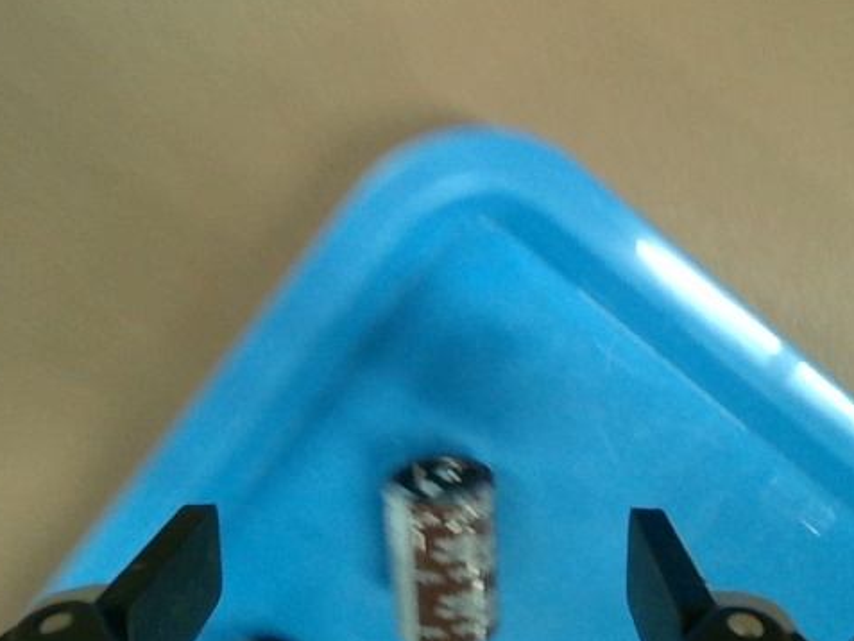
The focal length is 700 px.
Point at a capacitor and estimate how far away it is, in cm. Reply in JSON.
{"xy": [439, 498], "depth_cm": 18.2}
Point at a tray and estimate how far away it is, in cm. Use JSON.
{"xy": [484, 310], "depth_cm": 19.5}
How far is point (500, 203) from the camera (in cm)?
17.0
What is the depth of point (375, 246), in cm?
16.3
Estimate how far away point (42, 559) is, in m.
0.21
